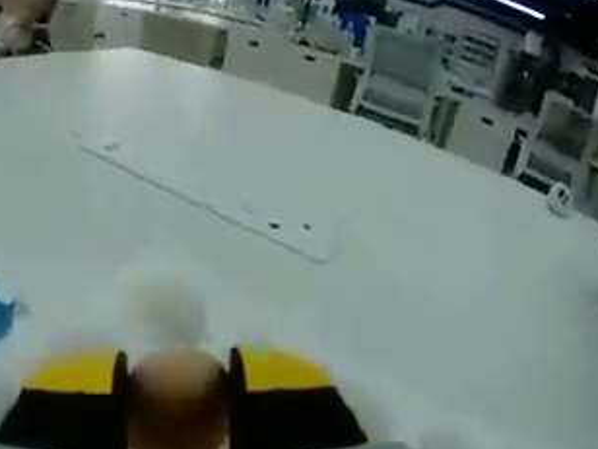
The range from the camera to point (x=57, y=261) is 0.233 m.
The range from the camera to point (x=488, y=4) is 5.400 m.
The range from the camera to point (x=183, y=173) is 0.404 m.
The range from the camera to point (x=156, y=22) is 2.711 m.
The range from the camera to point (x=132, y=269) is 0.257 m.
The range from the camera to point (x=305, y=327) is 0.266 m.
